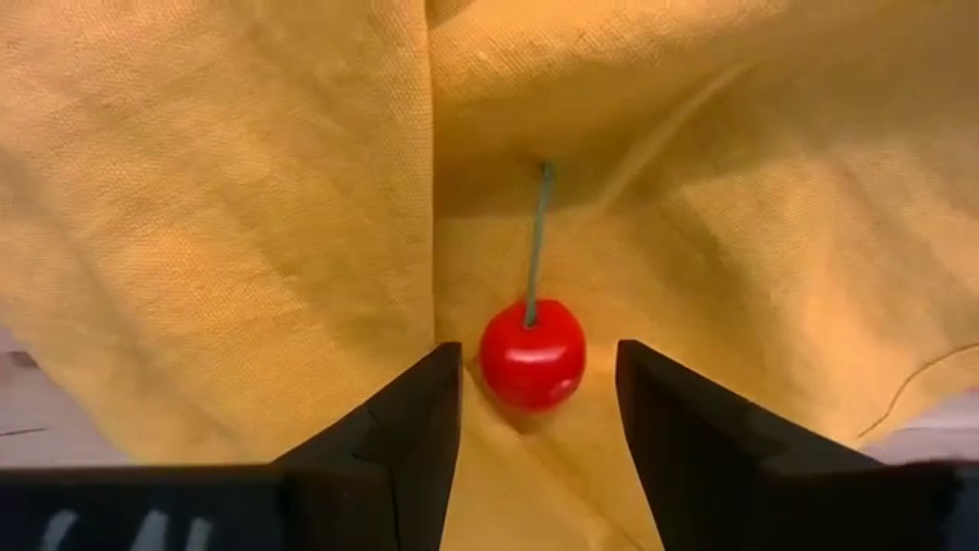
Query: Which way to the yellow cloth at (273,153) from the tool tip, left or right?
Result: Left.
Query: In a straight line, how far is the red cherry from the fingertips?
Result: 0.4 cm.
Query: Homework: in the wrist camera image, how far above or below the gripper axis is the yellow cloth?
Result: 4.6 cm up.
